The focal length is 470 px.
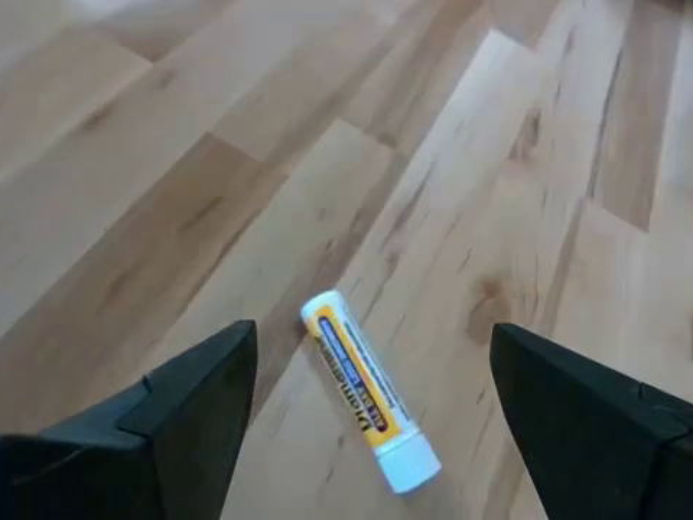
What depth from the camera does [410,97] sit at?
261mm

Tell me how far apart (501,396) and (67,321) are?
0.147 m

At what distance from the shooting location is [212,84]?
9.06 inches

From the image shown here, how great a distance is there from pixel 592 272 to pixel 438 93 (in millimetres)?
128

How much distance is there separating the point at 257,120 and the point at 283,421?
0.140m

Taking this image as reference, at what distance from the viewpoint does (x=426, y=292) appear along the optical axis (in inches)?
8.06

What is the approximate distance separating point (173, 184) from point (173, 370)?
0.456ft

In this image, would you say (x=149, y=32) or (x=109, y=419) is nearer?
(x=109, y=419)

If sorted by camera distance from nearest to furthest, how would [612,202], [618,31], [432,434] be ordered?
[432,434], [612,202], [618,31]

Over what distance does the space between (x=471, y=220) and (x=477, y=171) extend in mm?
33

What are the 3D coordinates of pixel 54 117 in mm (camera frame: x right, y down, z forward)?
(-126, -61, 199)

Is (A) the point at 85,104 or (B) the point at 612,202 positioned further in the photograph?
(B) the point at 612,202

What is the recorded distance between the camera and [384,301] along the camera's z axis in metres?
0.198

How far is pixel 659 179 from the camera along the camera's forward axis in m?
0.281

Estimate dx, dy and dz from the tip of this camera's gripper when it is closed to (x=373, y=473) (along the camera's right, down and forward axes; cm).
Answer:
(0.1, 5.6, 5.6)

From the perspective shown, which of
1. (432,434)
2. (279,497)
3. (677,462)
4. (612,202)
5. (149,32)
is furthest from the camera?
(612,202)

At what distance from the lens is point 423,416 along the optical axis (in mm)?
179

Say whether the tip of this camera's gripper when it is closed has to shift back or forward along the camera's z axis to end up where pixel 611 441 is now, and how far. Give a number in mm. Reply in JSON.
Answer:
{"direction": "back", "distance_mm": 42}

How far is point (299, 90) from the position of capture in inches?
9.55

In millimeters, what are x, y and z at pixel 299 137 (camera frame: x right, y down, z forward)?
(-23, -59, 227)

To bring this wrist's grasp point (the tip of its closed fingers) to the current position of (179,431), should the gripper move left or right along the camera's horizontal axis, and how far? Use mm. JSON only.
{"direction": "left", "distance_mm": 32}

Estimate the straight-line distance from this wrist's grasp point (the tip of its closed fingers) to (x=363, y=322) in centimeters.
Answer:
8.1

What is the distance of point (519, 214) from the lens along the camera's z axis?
0.240 metres

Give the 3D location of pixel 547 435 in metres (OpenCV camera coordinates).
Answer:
(0.036, 0.031, 0.083)

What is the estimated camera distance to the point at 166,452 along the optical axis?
0.061 meters

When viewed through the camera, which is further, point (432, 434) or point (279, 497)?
point (432, 434)

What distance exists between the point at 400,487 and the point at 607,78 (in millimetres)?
302
